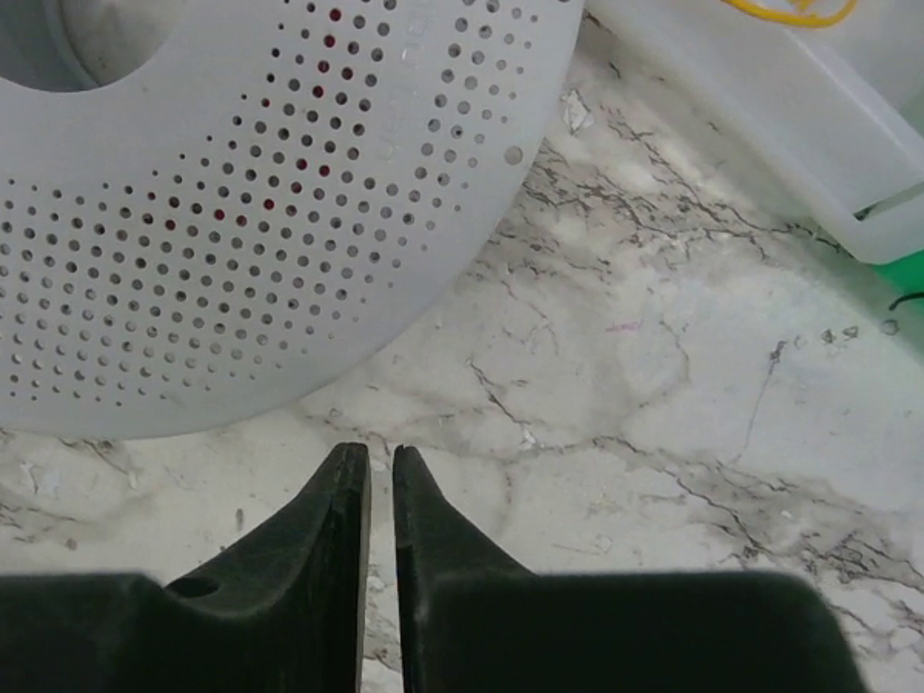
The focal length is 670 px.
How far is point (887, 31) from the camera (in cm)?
18.0
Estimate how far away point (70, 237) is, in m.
0.134
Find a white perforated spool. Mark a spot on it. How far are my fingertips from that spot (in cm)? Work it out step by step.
Where the fingertips would meet: pixel (380, 458), depth ≈ 14.9 cm
White perforated spool: pixel (113, 261), depth ≈ 13.5 cm
Forward = object depth - fingertip depth = 13.5 - 14.9 = -1.4 cm
Right of the fingertips ≈ -5.4 cm
Down from the fingertips ≈ -4.2 cm
Total distance = √(forward² + right² + down²) = √((-1.4)² + (-5.4)² + (-4.2)²) = 7.0 cm
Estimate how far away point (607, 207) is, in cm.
19.7
